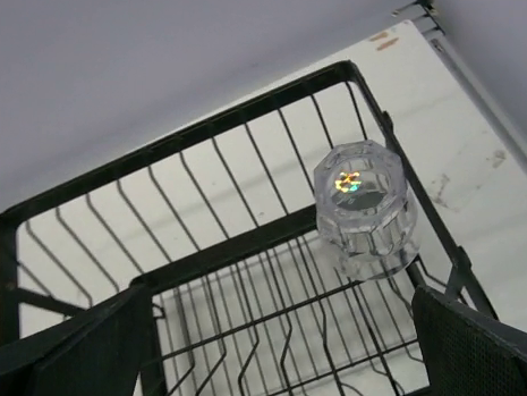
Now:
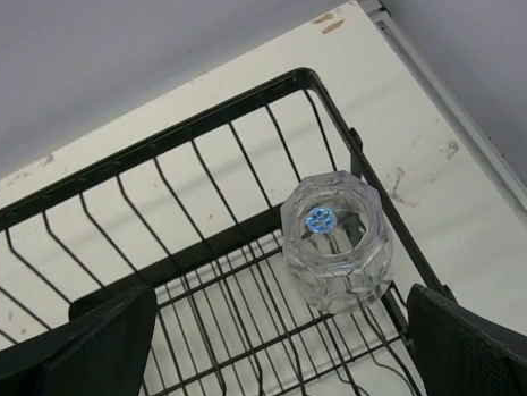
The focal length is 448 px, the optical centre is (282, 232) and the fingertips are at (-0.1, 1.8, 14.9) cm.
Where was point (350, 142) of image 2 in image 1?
[382, 123]
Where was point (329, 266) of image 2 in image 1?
[352, 218]
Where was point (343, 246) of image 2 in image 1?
[367, 206]
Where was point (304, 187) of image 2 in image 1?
[335, 154]
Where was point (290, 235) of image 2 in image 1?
[321, 195]
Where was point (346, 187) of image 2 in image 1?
[372, 155]
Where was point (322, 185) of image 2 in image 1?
[353, 154]
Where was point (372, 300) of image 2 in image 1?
[396, 269]
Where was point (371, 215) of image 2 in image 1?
[393, 178]
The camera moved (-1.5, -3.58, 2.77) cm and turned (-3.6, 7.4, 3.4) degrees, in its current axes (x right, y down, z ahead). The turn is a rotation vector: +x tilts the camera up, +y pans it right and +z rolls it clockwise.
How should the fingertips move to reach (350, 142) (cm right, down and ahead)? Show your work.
In image 1: (382, 123)
Lens distortion: small
Corrected for the turn = (382, 123) rotated by (3.6, -7.4, -3.4) degrees = (316, 91)
Disparity in y = 91 - 142 = -51 px
Pixels from centre = 91 - 232 = -141 px
Depth = (focal length · move down - pixels from centre · move ahead) / disparity = (448 · (-3.58) - (-141) · 2.77) / (-51) = (-1603.84 - (-390.57)) / (-51) = -1213.27 / (-51) = 23.8 cm
Right of the camera = (x - centre x) · depth / focal length = (350 - 282) · 23.8 / 448 = 3.6 cm
Down from the camera = (y - centre y) · depth / focal length = (142 - 232) · 23.8 / 448 = -4.8 cm
Offset = (right, down, depth) - fingertips = (3.6, -4.8, 23.8) - (-0.1, 1.8, 14.9) = (3.7, -6.6, 8.9) cm
Would closing now pinch that exact spot? no
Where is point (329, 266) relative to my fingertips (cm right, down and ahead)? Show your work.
In image 1: (352, 218)
Lens distortion: small
Corrected for the turn = (352, 218) rotated by (3.6, -7.4, -3.4) degrees = (292, 188)
Disparity in y = 188 - 266 = -78 px
Pixels from centre = 188 - 232 = -44 px
Depth = (focal length · move down - pixels from centre · move ahead) / disparity = (448 · (-3.58) - (-44) · 2.77) / (-78) = (-1603.84 - (-121.88)) / (-78) = -1481.96 / (-78) = 19.0 cm
Right of the camera = (x - centre x) · depth / focal length = (329 - 282) · 19.0 / 448 = 2.0 cm
Down from the camera = (y - centre y) · depth / focal length = (266 - 232) · 19.0 / 448 = 1.4 cm
Offset = (right, down, depth) - fingertips = (2.0, 1.4, 19.0) - (-0.1, 1.8, 14.9) = (2.1, -0.4, 4.1) cm
Would closing now pinch that exact spot? no
